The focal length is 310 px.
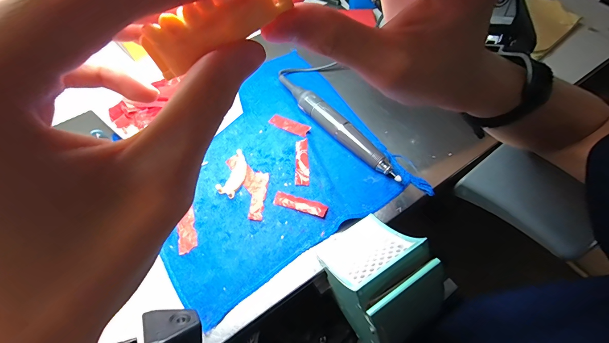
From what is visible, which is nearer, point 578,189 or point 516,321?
point 516,321

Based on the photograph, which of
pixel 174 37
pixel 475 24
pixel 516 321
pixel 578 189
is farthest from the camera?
pixel 578 189

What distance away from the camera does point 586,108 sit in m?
0.29

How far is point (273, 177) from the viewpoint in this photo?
1.186ft

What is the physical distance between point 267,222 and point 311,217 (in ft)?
0.16

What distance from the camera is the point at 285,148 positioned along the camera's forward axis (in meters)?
0.38

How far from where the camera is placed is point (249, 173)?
0.36 metres

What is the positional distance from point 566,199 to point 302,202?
0.29 meters

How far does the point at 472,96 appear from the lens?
0.638ft

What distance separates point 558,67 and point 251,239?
20.96 inches

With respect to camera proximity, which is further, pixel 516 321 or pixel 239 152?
pixel 239 152

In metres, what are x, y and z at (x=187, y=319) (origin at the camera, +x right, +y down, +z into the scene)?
(-0.067, 0.084, 0.174)

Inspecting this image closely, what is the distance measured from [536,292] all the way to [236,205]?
30.4 cm

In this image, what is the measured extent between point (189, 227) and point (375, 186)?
0.699ft

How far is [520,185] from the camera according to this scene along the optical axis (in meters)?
0.34

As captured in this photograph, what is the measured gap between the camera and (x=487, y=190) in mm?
361

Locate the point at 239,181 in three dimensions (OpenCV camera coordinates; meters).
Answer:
(-0.076, 0.012, 0.356)

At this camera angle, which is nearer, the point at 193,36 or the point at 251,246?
the point at 193,36

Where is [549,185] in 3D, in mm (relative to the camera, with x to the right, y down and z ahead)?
(267, 15, 335)

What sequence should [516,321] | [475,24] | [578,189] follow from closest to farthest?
1. [475,24]
2. [516,321]
3. [578,189]

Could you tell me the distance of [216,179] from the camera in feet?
1.19

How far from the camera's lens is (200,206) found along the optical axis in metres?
0.35

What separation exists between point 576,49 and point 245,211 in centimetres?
54.3
